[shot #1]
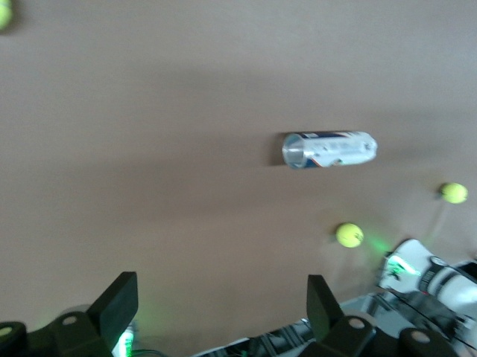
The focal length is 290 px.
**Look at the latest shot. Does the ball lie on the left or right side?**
Right.

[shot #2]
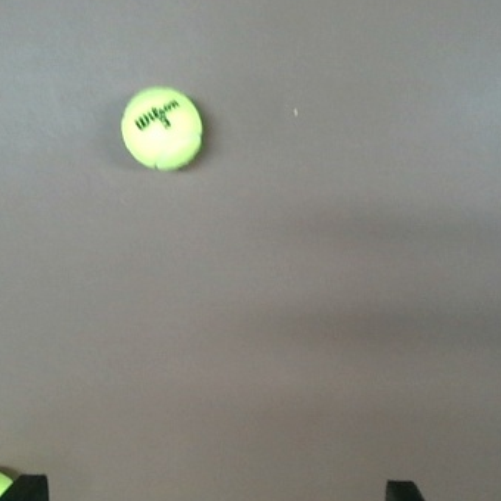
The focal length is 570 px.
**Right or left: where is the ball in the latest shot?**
Left.

